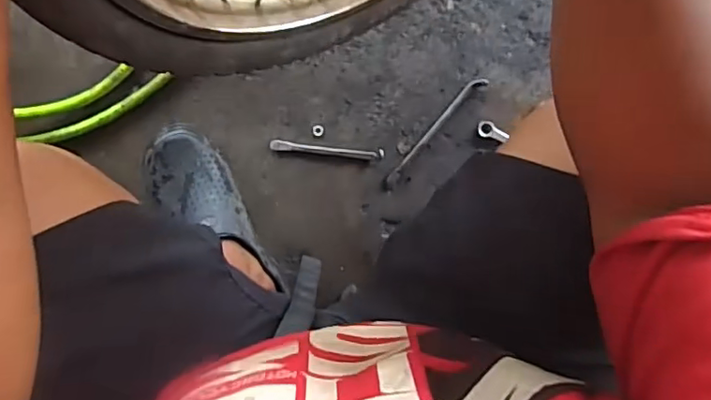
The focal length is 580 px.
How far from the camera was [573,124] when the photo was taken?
30.3 centimetres

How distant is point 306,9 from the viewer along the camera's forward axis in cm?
53.0

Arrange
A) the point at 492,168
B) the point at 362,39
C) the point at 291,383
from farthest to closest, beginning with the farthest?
the point at 362,39 > the point at 492,168 > the point at 291,383

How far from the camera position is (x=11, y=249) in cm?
28.7

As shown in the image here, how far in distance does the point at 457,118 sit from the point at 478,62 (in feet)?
0.245

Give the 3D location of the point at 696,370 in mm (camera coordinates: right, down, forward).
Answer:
(129, 64, 233)

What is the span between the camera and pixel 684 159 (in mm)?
269

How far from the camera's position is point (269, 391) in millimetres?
323

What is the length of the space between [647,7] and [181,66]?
1.114 ft

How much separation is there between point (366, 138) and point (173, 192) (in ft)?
0.807

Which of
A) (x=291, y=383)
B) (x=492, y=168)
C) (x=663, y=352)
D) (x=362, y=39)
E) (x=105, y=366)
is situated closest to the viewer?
(x=663, y=352)

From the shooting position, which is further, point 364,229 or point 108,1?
point 364,229

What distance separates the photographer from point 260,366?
342 millimetres

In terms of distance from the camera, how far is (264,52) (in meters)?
0.511

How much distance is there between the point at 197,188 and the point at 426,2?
0.363 meters

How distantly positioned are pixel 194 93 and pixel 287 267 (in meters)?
0.251

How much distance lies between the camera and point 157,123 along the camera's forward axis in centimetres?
70.6

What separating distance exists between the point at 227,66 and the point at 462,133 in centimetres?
34.8

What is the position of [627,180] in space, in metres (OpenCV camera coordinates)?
(0.133, -0.011, 0.291)

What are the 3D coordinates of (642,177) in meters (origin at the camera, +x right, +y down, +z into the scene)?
(0.138, -0.012, 0.286)

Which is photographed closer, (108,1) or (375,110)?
(108,1)

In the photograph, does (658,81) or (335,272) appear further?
(335,272)

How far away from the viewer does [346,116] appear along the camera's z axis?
72.6cm
